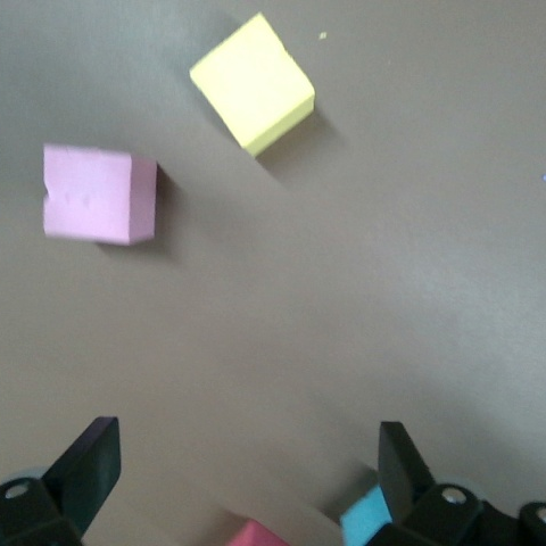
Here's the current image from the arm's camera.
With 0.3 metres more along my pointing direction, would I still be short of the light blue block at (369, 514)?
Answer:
No
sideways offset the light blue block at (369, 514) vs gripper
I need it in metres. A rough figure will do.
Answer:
Right: 0.09 metres
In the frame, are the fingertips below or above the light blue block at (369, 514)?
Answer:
Above
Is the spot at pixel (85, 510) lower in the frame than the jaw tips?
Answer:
Yes
